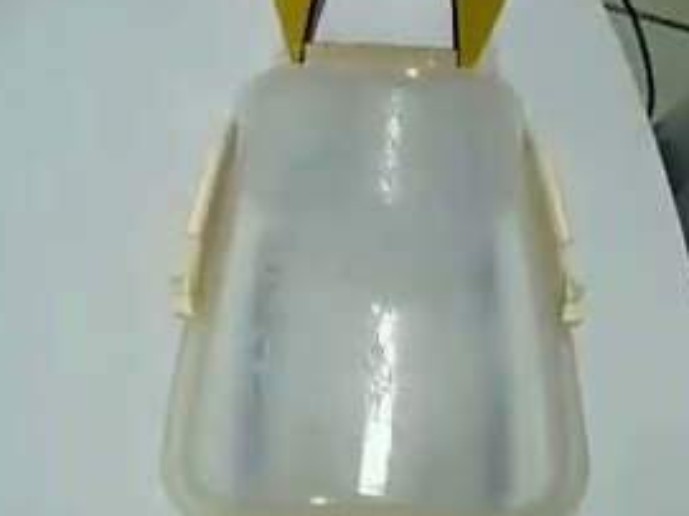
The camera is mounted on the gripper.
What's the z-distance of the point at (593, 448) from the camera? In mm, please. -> 205
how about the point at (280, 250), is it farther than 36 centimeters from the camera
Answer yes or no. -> No.
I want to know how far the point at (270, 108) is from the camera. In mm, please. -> 227
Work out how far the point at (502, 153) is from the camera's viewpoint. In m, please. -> 0.215
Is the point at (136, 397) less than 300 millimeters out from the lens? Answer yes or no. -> Yes.
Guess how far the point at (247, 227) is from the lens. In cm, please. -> 20.8
